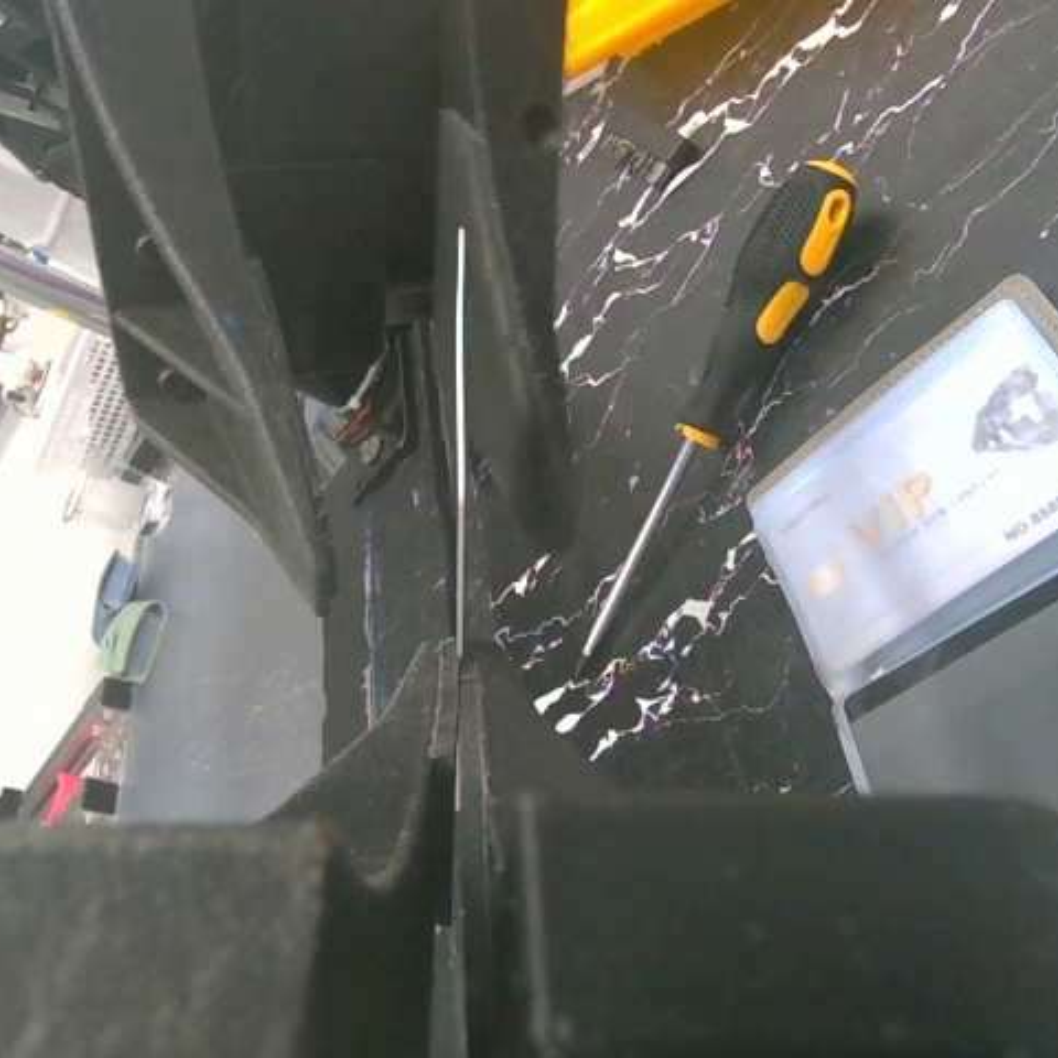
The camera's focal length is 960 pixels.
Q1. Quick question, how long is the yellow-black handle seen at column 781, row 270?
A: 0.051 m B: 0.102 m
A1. B

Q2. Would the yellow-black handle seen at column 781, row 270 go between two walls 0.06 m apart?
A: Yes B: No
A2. A

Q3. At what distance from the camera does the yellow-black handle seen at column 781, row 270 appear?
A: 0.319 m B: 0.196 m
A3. A

